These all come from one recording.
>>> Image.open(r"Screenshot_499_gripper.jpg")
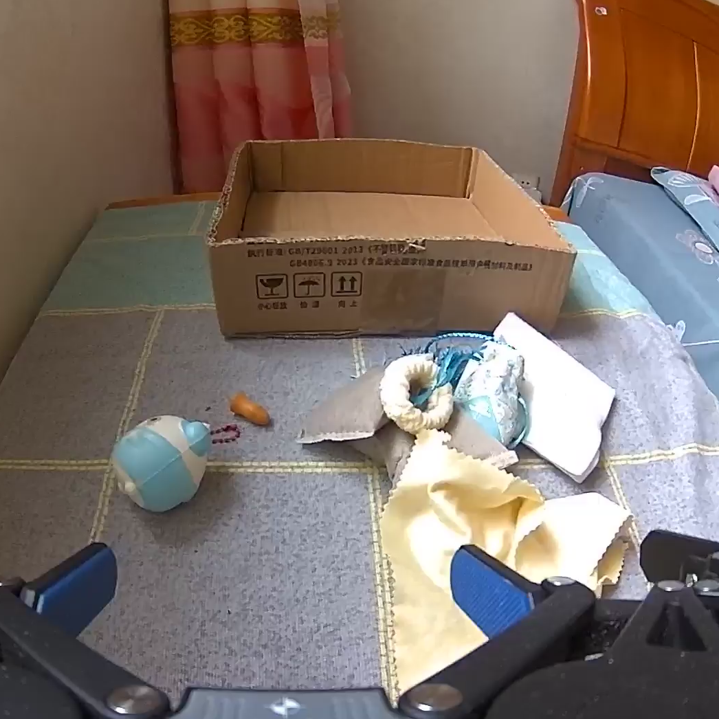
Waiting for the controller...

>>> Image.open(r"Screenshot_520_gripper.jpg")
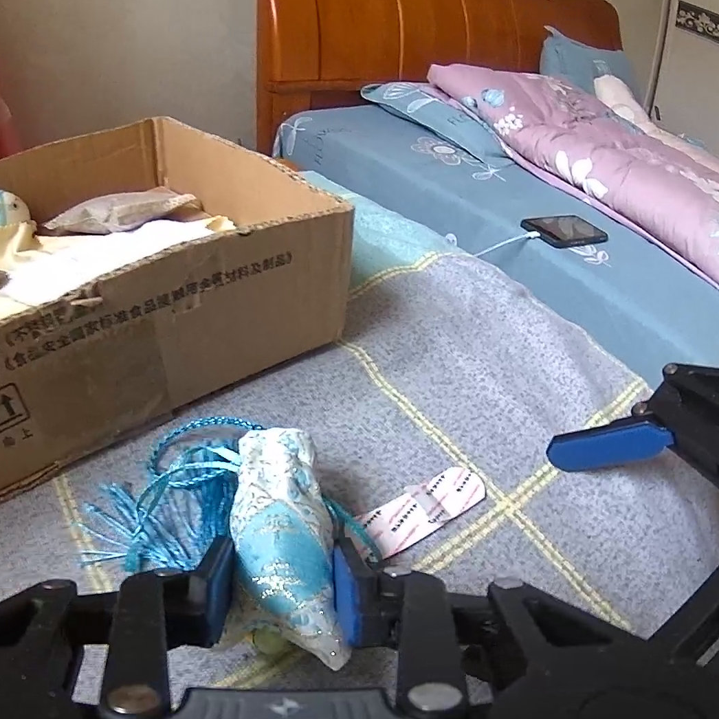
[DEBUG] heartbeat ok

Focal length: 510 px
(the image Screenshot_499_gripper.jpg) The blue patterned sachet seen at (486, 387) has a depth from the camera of 26.4 cm.
